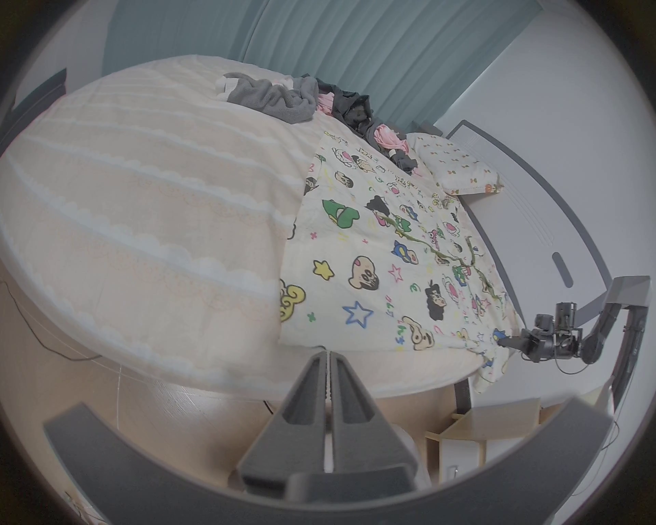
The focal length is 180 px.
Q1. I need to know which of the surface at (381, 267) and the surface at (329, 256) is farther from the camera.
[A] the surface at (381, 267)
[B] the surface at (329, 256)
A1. A

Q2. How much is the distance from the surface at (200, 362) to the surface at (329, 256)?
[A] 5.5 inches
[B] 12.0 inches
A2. A

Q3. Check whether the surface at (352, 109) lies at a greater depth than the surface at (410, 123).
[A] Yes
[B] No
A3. B

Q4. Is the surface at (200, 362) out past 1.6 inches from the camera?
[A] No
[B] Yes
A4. B

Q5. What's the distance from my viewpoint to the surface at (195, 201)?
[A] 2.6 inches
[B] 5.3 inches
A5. B

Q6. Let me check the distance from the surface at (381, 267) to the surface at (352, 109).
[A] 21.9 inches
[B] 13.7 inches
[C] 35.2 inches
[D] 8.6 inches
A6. A

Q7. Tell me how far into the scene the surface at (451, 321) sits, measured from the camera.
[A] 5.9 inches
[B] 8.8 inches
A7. B

